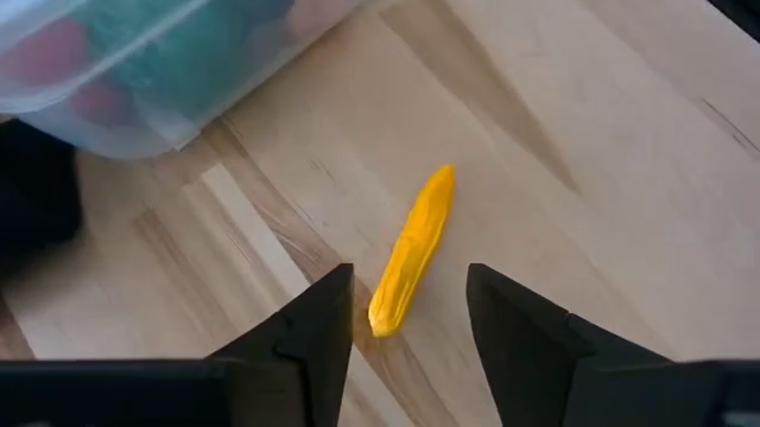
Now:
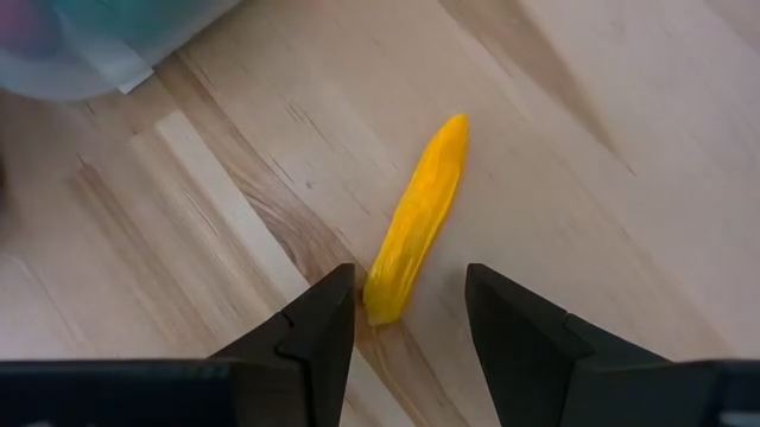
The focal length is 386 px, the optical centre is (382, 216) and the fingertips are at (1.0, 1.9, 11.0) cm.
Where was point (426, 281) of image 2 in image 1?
[420, 300]
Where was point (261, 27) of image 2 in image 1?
[286, 97]
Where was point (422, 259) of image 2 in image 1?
[416, 281]
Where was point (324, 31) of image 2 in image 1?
[338, 99]
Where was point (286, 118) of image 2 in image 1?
[307, 169]
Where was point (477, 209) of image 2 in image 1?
[464, 242]
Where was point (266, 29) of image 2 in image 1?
[291, 98]
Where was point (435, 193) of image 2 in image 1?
[427, 229]
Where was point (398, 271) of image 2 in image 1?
[397, 291]
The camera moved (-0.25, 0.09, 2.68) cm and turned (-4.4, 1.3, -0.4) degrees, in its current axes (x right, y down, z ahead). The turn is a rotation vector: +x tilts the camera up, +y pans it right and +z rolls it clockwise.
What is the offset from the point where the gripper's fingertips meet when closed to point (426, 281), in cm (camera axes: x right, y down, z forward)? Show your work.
Match in image 1: (420, 300)
Lens distortion: small
Without the rotation = (420, 300) rotated by (4.4, -1.3, 0.4) degrees = (410, 269)
Disparity in x = 410 - 426 = -16 px
Pixels from centre = 410 - 382 = 28 px
Depth = (focal length * move right - pixels from centre * move ahead) / disparity = (386 * (-0.25) - 28 * 2.68) / (-16) = (-96.5 - 75.04) / (-16) = -171.54 / (-16) = 10.7 cm
Right of the camera = (x - centre x) * depth / focal length = (426 - 382) * 10.7 / 386 = 1.2 cm
Down from the camera = (y - centre y) * depth / focal length = (281 - 216) * 10.7 / 386 = 1.8 cm
From the fingertips = (right, down, depth) - fingertips = (1.2, 1.8, 10.7) - (1.0, 1.9, 11.0) = (0.2, -0.1, -0.3) cm
Would closing now pinch that exact spot? yes
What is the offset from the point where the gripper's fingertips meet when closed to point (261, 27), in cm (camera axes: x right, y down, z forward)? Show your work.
Match in image 1: (286, 97)
Lens distortion: small
Without the rotation = (286, 97) rotated by (4.4, -1.3, 0.4) degrees = (275, 62)
Disparity in y = 62 - 27 = 35 px
Pixels from centre = 62 - 216 = -154 px
Depth = (focal length * move down - pixels from centre * move ahead) / disparity = (386 * 0.09 - (-154) * 2.68) / 35 = (34.74 - (-412.72)) / 35 = 447.46 / 35 = 12.8 cm
Right of the camera = (x - centre x) * depth / focal length = (261 - 382) * 12.8 / 386 = -4.0 cm
Down from the camera = (y - centre y) * depth / focal length = (27 - 216) * 12.8 / 386 = -6.3 cm
From the fingertips = (right, down, depth) - fingertips = (-4.0, -6.3, 12.8) - (1.0, 1.9, 11.0) = (-5.0, -8.2, 1.8) cm
Would closing now pinch that exact spot? no
